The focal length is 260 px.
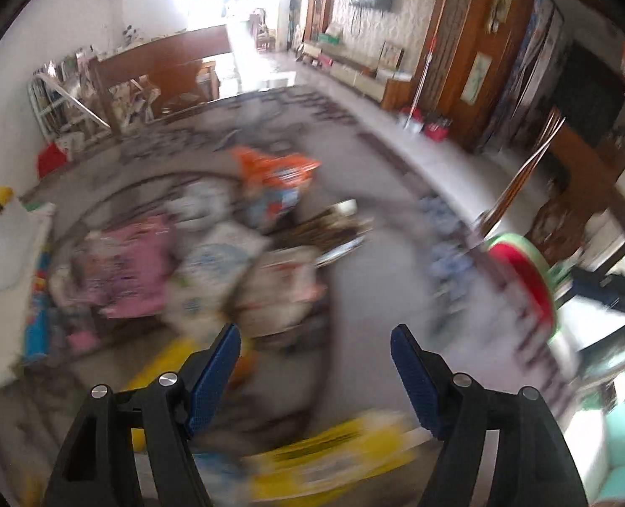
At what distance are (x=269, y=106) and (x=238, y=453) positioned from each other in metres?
0.580

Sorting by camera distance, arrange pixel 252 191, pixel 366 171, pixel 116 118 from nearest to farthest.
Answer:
pixel 252 191
pixel 366 171
pixel 116 118

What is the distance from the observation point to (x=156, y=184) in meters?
0.327

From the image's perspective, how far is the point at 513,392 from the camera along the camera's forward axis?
19.4 centimetres

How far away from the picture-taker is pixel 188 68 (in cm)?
44.3

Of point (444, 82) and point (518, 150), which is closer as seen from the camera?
point (444, 82)

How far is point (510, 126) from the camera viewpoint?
72.26 inches

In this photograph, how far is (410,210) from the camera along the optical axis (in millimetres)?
332

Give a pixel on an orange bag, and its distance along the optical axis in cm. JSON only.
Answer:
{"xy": [274, 169], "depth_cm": 26.5}

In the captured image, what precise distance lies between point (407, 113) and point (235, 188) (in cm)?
227.6

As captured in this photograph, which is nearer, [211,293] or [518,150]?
[211,293]

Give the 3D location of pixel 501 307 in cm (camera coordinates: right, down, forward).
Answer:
(23.7, 6.5, 25.7)

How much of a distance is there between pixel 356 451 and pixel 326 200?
278 mm

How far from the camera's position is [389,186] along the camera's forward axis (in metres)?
0.356

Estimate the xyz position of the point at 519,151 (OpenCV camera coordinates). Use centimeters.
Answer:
(266.0, -135.5, 234.1)

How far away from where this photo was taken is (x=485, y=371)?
21.2 cm

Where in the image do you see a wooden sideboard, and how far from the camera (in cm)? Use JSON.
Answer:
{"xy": [397, 91], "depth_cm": 205.4}

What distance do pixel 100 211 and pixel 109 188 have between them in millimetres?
53

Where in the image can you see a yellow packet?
(337, 455)

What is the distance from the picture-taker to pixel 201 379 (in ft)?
0.237
